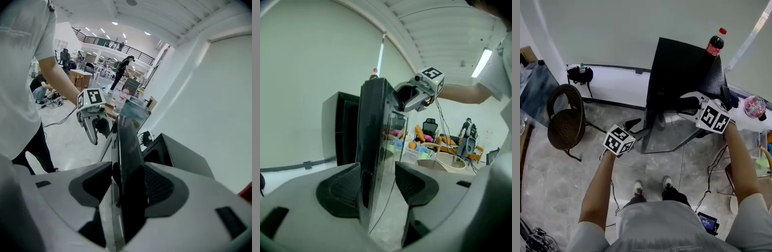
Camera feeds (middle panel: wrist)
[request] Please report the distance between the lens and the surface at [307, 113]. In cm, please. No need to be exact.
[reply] Roughly 43cm.
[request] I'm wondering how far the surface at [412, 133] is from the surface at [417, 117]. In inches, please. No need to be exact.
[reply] Best guess: 21in.
